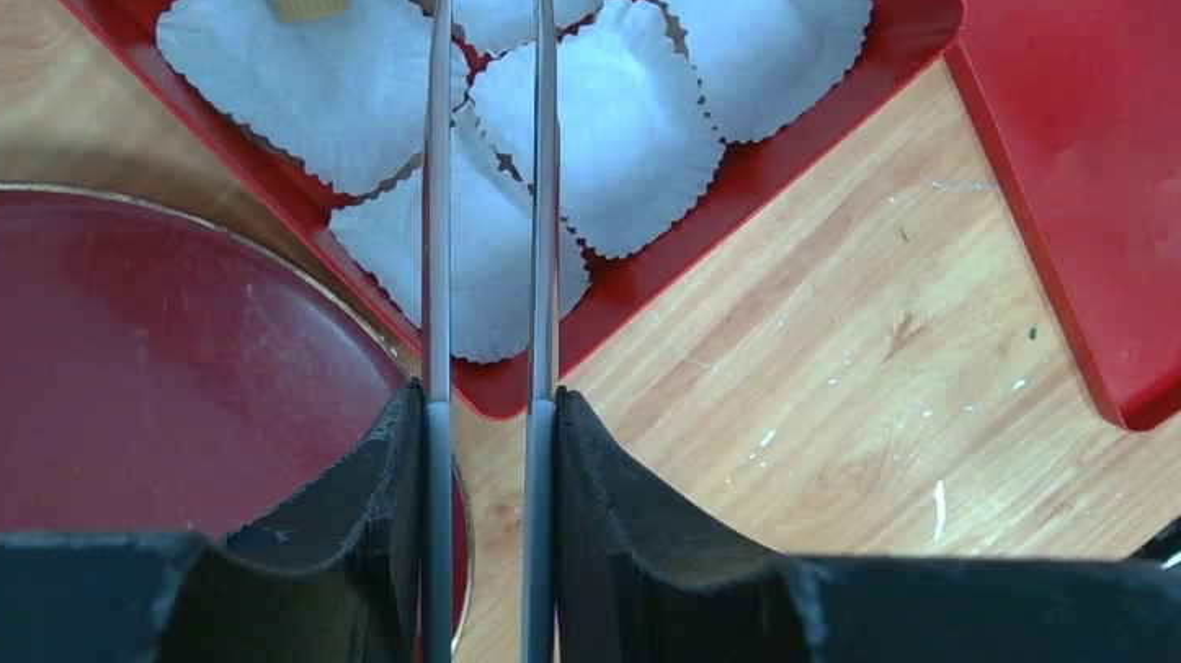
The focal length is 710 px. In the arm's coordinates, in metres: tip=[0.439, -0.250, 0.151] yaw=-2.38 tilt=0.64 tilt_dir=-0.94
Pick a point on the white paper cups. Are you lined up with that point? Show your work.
White paper cups: at (621, 123)
Going straight down, the gripper lands at: (460, 279)
Gap right in the picture: about 0.059 m
Gap up in the picture: about 0.059 m
Picture right, in the arm's axes = (cos(yaw), sin(yaw)) = (cos(-2.38), sin(-2.38)) = (-0.724, -0.690)
Picture up, in the arm's axes = (-sin(yaw), cos(yaw)) = (0.690, -0.724)
Move = gap right * picture right + gap up * picture up = 0.059 * (-0.724, -0.690) + 0.059 * (0.690, -0.724) = (-0.002, -0.083) m
New position = tip + move = (0.439, -0.250) + (-0.002, -0.083) = (0.437, -0.333) m
Distance to move = sqrt((-0.002)^2 + (-0.083)^2) = 0.083 m
Lined up (within 0.02 m)? 0.083 >= 0.02, so no
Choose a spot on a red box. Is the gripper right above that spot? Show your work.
Red box: at (923, 17)
Going straight down, the gripper lands at: (460, 279)
Gap right in the picture: about 0.147 m
Gap up in the picture: about 0.095 m
Picture right, in the arm's axes = (cos(yaw), sin(yaw)) = (cos(-2.38), sin(-2.38)) = (-0.724, -0.690)
Picture up, in the arm's axes = (-sin(yaw), cos(yaw)) = (0.690, -0.724)
Move = gap right * picture right + gap up * picture up = 0.147 * (-0.724, -0.690) + 0.095 * (0.690, -0.724) = (-0.041, -0.170) m
New position = tip + move = (0.439, -0.250) + (-0.041, -0.170) = (0.398, -0.420) m
Distance to move = sqrt((-0.041)^2 + (-0.170)^2) = 0.175 m
Lined up (within 0.02 m)? 0.175 >= 0.02, so no
